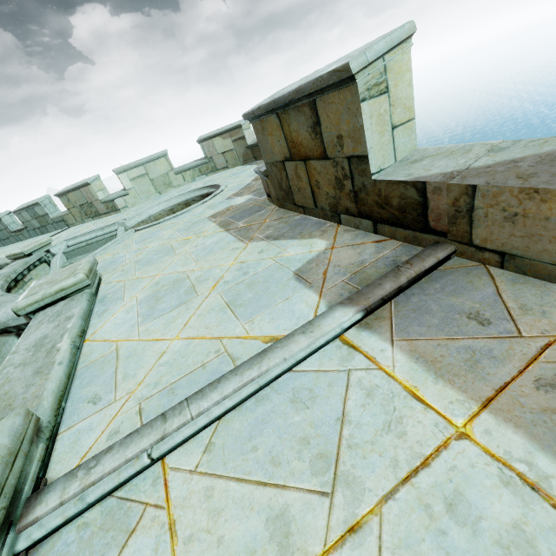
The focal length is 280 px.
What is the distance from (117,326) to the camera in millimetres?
2967

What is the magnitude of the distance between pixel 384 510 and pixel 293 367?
81cm

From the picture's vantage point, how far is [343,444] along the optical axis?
4.15 feet

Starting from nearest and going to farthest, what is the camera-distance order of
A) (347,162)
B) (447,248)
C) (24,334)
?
(447,248) < (347,162) < (24,334)

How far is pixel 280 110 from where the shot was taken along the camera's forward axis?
322 cm

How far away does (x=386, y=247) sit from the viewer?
8.39 feet

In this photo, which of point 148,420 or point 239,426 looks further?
point 148,420

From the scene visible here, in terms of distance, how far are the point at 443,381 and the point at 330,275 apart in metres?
1.27

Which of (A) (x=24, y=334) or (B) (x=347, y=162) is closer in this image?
(B) (x=347, y=162)

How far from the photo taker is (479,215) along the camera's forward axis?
1.81 m

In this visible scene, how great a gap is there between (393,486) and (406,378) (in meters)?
0.51

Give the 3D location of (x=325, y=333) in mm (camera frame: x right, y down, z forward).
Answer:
(302, 352, 1772)

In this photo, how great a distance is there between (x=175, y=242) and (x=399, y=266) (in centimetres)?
399

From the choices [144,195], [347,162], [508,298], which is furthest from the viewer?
[144,195]

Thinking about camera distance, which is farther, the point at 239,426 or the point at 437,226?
the point at 437,226

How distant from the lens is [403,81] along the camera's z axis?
2299 millimetres

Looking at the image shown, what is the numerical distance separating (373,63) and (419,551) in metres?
2.84

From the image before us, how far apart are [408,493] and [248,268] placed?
2.41m

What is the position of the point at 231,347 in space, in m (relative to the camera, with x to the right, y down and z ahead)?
(-0.35, 0.52, 2.08)

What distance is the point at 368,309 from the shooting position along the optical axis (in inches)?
73.0

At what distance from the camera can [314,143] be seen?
9.74 feet

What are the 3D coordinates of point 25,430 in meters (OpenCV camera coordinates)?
(-1.44, 0.87, 1.59)

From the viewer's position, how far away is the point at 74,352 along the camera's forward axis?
2.63 metres
